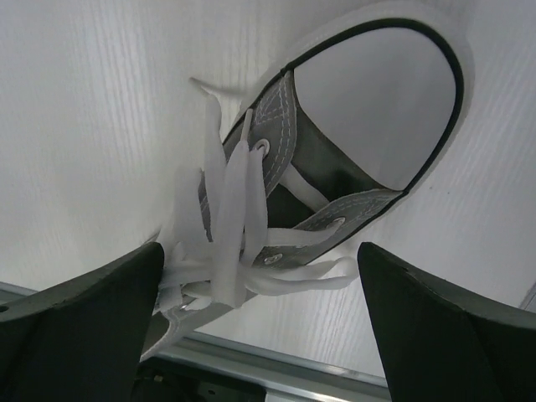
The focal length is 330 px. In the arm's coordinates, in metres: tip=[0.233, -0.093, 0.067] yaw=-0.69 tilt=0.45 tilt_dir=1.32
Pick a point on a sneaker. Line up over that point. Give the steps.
Sneaker: at (233, 247)
Spot straight below the gripper: (259, 248)
Gap right in the picture ≈ -0.005 m
Gap up in the picture ≈ 0.014 m
Picture right, in the arm's axes = (cos(yaw), sin(yaw)) = (cos(-0.69), sin(-0.69)) = (0.771, -0.637)
Picture up, in the arm's axes = (-sin(yaw), cos(yaw)) = (0.637, 0.771)
Move = gap right × picture right + gap up × picture up = -0.005 × (0.771, -0.637) + 0.014 × (0.637, 0.771) = (0.005, 0.014) m
Target = tip + move = (0.233, -0.093) + (0.005, 0.014) = (0.238, -0.079) m
Length of the move = √(0.005² + 0.014²) = 0.015 m
Lined up before the move (within 0.02 m)? 0.015 < 0.02, so yes
